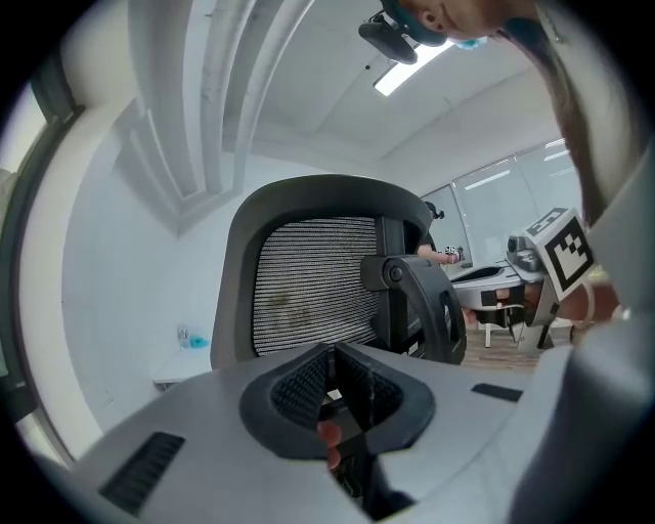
How far apart, point to point, are the spot at pixel (241, 280) and the spot at pixel (397, 261)? Use mm. Format: JSON -> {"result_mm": 137}
What is the distance between the camera and the spot at pixel (241, 280)? Use mm. Format: JSON -> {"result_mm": 122}
I'd like the distance from the camera to the spot at pixel (397, 261). Use mm. Format: JSON -> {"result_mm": 128}
Under 57 millimetres from the camera, the spot at pixel (322, 211)? Format: JSON -> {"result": false}
